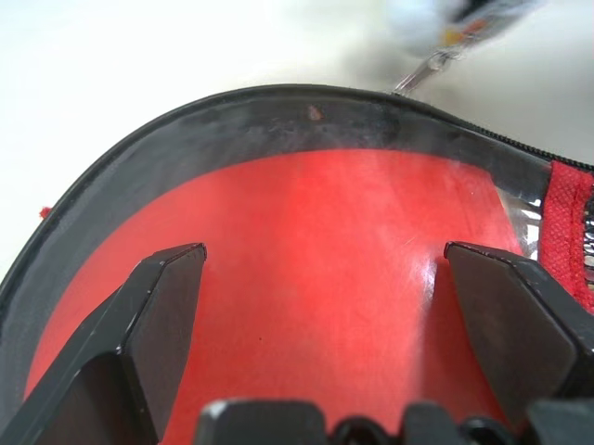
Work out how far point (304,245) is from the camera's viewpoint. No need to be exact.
4 in
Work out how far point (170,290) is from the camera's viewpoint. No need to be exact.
3 in
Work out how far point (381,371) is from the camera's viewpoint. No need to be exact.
4 in
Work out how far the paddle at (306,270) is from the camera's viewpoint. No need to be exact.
4 in
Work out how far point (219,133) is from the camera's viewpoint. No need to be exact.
6 in
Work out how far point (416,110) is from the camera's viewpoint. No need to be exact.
6 in
